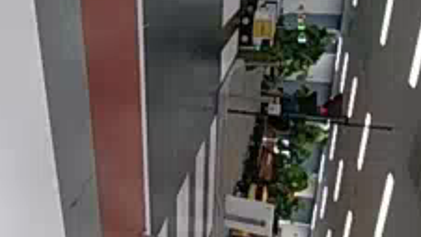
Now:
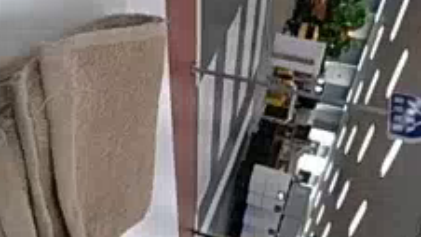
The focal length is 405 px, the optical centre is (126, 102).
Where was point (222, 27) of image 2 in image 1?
[171, 191]
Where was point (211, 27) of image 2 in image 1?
[159, 196]
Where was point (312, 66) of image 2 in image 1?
[264, 228]
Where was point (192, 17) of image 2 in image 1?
[140, 185]
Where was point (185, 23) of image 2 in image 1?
[133, 190]
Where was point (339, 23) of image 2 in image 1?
[286, 183]
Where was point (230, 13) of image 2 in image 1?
[178, 179]
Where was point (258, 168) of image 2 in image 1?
out of view
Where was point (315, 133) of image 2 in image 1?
out of view
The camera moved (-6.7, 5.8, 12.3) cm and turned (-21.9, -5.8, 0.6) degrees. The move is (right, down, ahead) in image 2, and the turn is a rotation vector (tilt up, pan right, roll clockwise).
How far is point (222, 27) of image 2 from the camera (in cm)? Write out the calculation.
Match in image 1: (171, 191)
Lens distortion: small
Without the rotation = (171, 191) rotated by (21.9, 5.8, -0.6) degrees = (213, 34)
Disparity in x = 213 − 222 = -9 px, too small to triangulate
Depth ≈ 424.9 cm
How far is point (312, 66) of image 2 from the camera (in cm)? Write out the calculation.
Match in image 1: (264, 228)
Lens distortion: small
Without the rotation = (264, 228) rotated by (21.9, 5.8, -0.6) degrees = (305, 69)
Disparity in x = 305 − 312 = -7 px, too small to triangulate
Depth ≈ 717.9 cm
